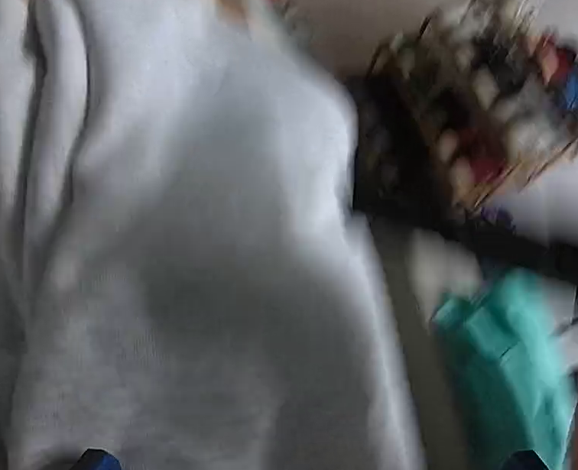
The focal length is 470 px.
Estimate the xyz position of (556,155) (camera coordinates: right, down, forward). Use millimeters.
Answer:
(768, -265, 1203)

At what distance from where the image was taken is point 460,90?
1.35m

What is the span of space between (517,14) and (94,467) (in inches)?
63.91

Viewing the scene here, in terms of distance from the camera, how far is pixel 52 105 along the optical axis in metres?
0.14

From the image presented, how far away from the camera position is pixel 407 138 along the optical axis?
4.736 feet

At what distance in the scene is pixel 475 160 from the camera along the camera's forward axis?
1.31m

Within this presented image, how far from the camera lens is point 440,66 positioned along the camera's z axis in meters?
1.39

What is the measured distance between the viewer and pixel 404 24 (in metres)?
1.80

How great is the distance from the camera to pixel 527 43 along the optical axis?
1248 millimetres

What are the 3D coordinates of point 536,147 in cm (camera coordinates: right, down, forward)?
(70.4, -28.3, 121.6)

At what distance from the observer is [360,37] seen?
1.89 metres

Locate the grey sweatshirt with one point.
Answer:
(157, 293)
